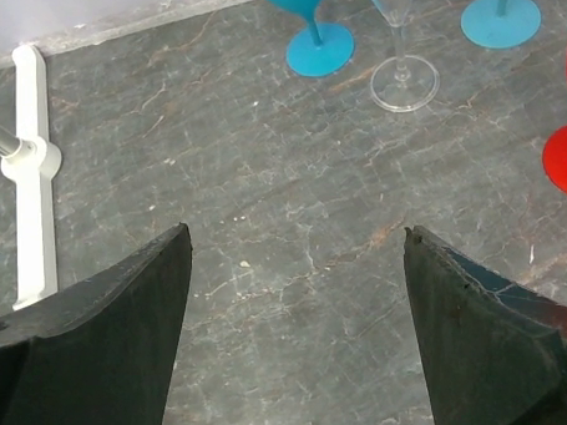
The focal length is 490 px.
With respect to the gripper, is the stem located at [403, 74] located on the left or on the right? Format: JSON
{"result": "right"}

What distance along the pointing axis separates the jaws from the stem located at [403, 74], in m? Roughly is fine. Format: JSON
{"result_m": 0.31}

